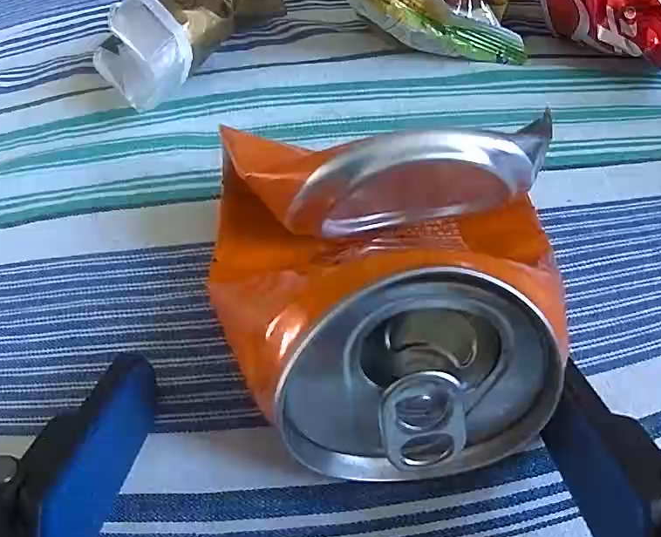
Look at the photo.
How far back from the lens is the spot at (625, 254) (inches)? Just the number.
5.3

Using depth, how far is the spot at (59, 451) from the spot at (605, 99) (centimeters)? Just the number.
19.6

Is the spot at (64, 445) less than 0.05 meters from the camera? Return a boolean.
false

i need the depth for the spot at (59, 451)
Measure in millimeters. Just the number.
80

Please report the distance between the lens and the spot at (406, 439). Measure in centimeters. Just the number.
9.2

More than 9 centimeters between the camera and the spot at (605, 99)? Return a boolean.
true

